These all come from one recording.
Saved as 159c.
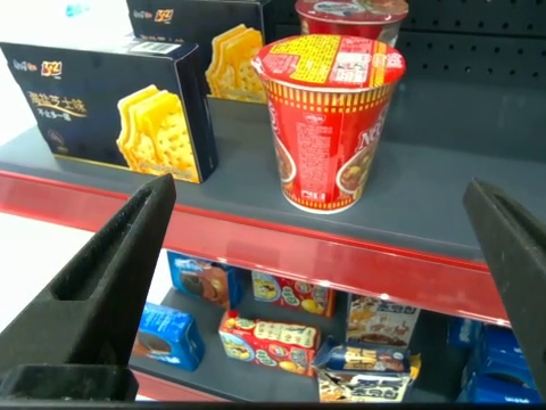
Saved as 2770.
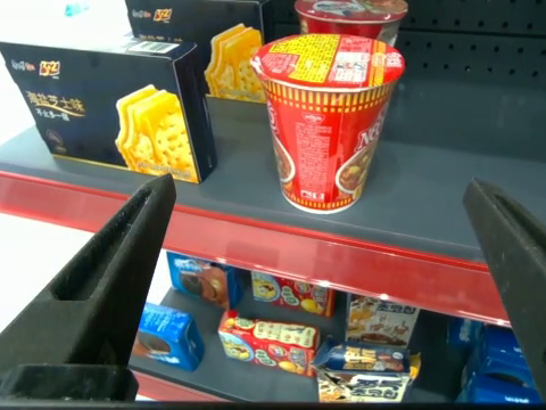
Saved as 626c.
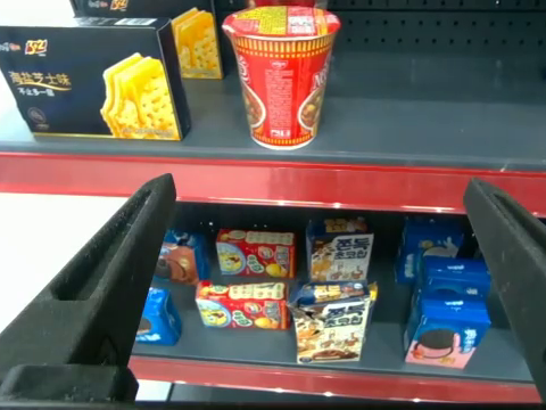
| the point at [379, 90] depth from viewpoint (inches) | 16.6 |
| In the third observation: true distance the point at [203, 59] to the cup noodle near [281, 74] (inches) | 7.7 |
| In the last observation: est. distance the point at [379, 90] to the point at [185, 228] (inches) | 17.3 |
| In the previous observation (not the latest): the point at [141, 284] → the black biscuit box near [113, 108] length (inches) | 8.5 |
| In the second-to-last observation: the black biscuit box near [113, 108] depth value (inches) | 10.9 |
